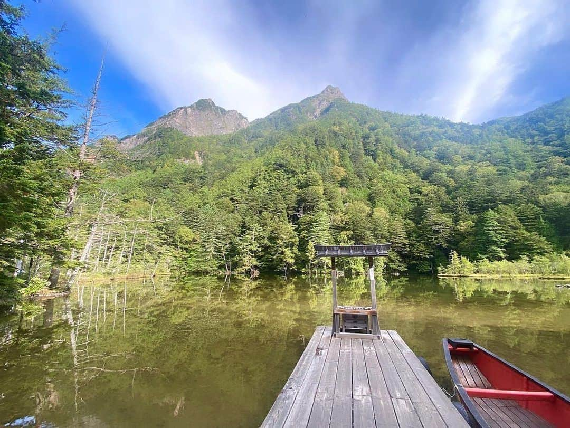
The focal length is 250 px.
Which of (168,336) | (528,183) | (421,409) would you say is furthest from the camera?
(528,183)

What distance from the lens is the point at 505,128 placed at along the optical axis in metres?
68.0

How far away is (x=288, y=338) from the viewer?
7.82 meters

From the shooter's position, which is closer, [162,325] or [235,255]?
[162,325]

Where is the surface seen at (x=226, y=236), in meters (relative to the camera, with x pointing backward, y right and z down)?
(-33.25, -7.79, 3.00)

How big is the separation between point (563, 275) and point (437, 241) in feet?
35.7

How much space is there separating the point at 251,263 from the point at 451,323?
22252 mm

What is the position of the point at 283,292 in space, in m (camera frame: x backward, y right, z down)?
(-17.98, -0.09, 5.59)

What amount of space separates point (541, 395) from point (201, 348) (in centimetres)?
697

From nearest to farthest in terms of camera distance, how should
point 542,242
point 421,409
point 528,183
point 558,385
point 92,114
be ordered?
1. point 421,409
2. point 558,385
3. point 92,114
4. point 542,242
5. point 528,183

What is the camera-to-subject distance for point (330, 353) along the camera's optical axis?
4.42 metres

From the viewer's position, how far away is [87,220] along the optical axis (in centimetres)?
1548

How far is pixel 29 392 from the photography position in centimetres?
467

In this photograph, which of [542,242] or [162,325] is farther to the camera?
[542,242]

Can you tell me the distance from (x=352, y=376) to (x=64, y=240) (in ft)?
41.3

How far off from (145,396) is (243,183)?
48283 mm

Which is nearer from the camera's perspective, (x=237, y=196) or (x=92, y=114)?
(x=92, y=114)

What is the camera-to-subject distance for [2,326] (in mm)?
8789

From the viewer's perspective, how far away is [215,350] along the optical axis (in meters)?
6.93

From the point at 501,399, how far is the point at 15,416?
7136 mm

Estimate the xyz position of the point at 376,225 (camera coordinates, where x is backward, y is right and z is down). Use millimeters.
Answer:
(-31766, 11575, 1401)

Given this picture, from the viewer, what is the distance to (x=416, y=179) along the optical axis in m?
52.1

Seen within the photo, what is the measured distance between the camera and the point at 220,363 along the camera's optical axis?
19.9ft
